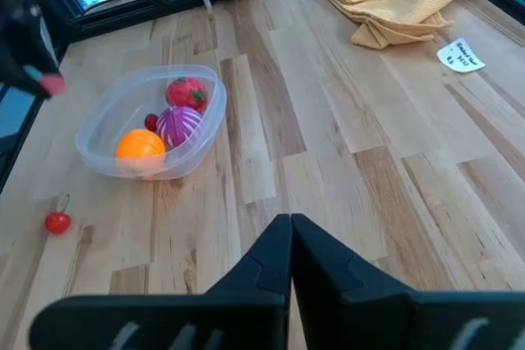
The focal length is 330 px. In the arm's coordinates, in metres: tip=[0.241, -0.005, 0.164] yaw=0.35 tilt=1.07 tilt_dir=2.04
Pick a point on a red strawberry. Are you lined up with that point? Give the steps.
Red strawberry: pixel (187, 93)
Going straight down, the gripper lands at: (326, 347)
Error right in the image ≈ -0.131 m
Error up in the image ≈ 0.273 m
Image right, in the arm's axes = (cos(yaw), sin(yaw)) = (cos(0.35), sin(0.35)) = (0.939, 0.343)
Image up, in the arm's axes = (-sin(yaw), cos(yaw)) = (-0.343, 0.939)
Move = error right × image right + error up × image up = -0.131 × (0.939, 0.343) + 0.273 × (-0.343, 0.939) = (-0.217, 0.211) m
Goal = tip + move = (0.241, -0.005) + (-0.217, 0.211) = (0.024, 0.206) m
Length of the move = √((-0.217)² + 0.211²) = 0.303 m
Lined up (within 0.02 m)? 0.303 ≥ 0.02, so no
